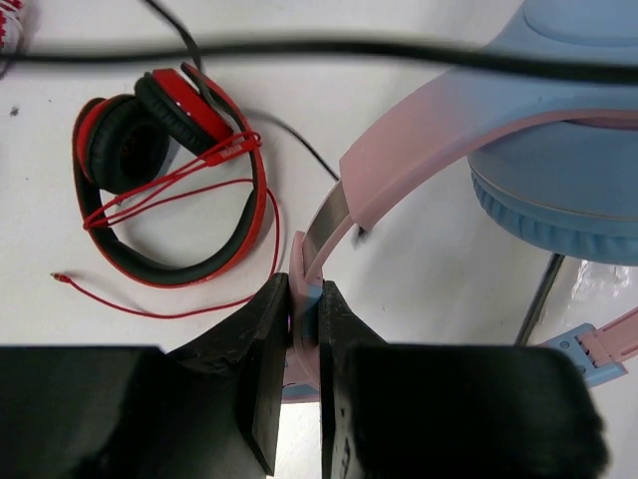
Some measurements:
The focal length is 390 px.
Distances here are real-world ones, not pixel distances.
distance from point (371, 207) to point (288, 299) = 5.2 cm.
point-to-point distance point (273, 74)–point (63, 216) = 25.6 cm.
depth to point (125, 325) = 36.9 cm.
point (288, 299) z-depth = 13.2 cm.
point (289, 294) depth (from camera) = 13.2 cm.
